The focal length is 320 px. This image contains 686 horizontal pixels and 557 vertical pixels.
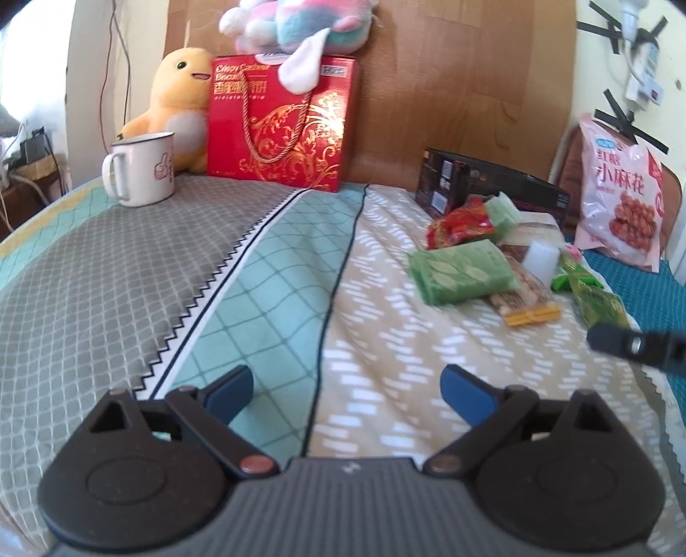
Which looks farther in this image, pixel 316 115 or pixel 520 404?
pixel 316 115

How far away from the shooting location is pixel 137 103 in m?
0.478

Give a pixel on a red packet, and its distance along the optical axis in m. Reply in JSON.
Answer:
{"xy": [458, 223], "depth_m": 0.292}

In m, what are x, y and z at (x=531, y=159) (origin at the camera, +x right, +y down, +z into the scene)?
(0.316, -0.237, 0.460)

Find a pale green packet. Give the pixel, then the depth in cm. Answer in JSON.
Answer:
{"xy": [461, 276], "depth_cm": 22.4}

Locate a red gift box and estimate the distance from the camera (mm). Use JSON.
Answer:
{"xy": [279, 128], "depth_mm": 393}

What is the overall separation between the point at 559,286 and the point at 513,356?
0.135 m

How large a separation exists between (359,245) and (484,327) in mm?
138

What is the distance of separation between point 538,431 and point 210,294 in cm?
20.1

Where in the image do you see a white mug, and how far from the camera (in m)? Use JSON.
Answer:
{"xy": [142, 169], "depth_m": 0.304}

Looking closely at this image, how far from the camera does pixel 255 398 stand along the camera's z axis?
149 millimetres

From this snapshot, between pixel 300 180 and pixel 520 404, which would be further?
pixel 300 180

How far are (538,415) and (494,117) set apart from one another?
20.15 inches

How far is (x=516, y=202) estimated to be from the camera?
1.112 feet

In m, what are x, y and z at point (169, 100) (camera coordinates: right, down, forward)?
(-0.266, -0.284, 0.348)

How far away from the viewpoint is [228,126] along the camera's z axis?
15.51 inches

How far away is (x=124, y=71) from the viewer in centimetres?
42.9

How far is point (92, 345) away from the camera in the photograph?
0.149 m

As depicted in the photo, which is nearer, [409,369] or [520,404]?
[520,404]

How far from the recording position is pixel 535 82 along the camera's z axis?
14.52 inches

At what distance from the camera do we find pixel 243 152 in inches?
16.35
